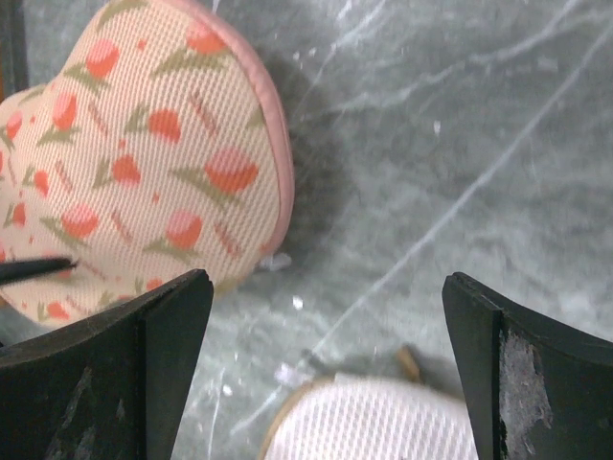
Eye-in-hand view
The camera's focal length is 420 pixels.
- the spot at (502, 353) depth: 9.0 centimetres
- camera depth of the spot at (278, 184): 20.8 centimetres
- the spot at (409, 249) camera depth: 21.6 centimetres
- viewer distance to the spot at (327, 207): 23.9 centimetres
